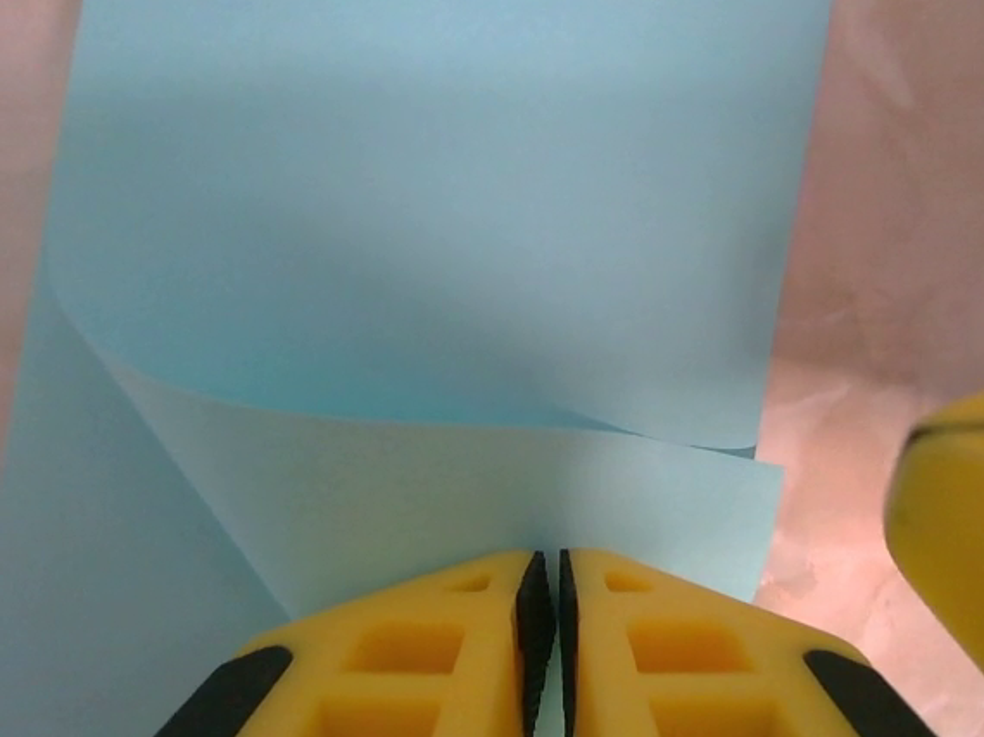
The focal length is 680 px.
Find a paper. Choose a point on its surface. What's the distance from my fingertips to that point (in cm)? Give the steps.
Where the fingertips would meet: pixel (546, 579), depth ≈ 9.4 cm
Paper: pixel (423, 197), depth ≈ 8.6 cm
Ahead = object depth − fingertip depth = 8.6 − 9.4 = -0.8 cm
Right of the fingertips ≈ -1.6 cm
Down from the fingertips ≈ -5.1 cm
Straight-line distance = √(ahead² + right² + down²) = √((-0.8)² + (-1.6)² + (-5.1)²) = 5.4 cm
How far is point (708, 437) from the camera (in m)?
0.103
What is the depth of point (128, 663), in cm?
7.6
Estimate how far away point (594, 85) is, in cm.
9.4
